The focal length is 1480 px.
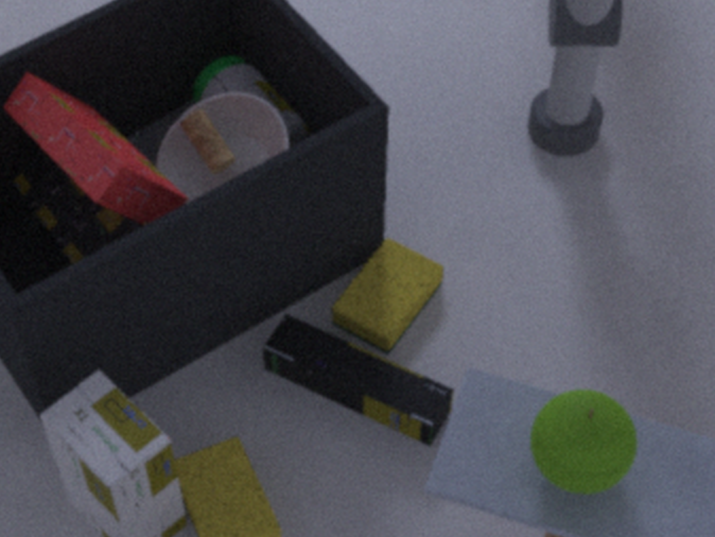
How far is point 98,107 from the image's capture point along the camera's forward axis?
146.9 centimetres

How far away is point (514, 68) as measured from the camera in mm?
1643

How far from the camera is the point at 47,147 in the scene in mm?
1306

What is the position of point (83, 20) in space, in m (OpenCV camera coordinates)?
(-0.257, -0.233, 1.380)

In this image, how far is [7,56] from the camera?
135.3 centimetres

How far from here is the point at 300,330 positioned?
1.396m

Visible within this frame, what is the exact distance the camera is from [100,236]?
1.377 metres

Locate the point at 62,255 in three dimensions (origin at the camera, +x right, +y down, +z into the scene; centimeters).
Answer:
(-30.0, -1.3, 148.9)

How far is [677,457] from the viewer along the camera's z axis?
108.7cm

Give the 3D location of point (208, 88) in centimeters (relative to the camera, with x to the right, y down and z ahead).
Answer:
(-14.7, -17.9, 146.1)

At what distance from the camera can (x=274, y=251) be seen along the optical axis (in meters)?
1.371

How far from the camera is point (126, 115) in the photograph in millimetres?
1504
